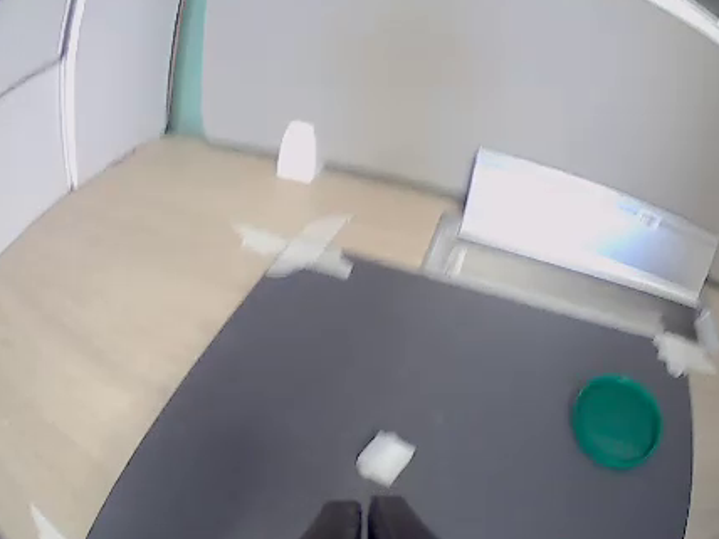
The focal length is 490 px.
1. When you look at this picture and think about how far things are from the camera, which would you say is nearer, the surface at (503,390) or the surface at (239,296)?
surface at (503,390)
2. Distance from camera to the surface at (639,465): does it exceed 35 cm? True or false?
False.
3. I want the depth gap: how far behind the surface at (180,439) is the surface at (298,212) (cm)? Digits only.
21.4
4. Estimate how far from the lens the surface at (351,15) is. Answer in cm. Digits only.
40.6
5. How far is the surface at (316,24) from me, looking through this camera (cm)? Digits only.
42.3
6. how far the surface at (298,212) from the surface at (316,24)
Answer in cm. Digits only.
20.0
